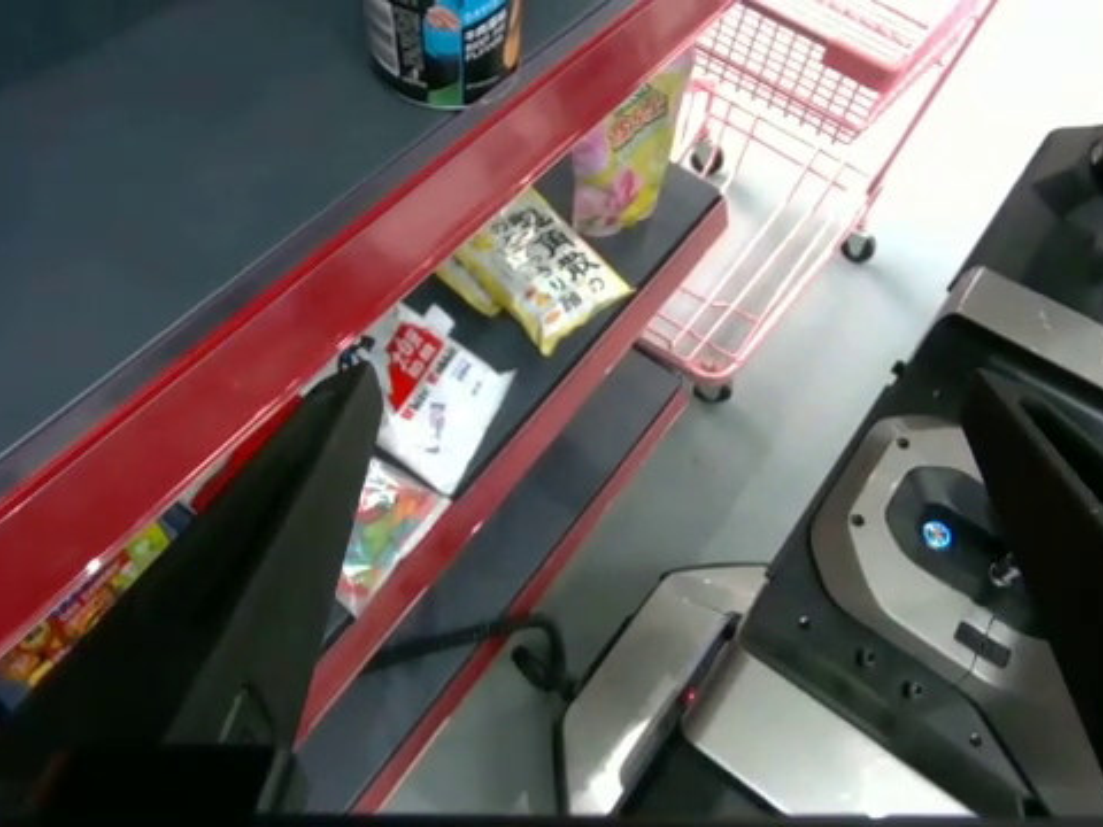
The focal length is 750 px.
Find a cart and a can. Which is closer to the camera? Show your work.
Cart: at (816, 67), depth ≈ 80.2 cm
Can: at (444, 42), depth ≈ 31.0 cm
Comparison: 31.0 < 80.2
Answer: can
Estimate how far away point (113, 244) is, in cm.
27.5
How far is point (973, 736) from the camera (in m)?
0.353
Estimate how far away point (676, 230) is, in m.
0.884
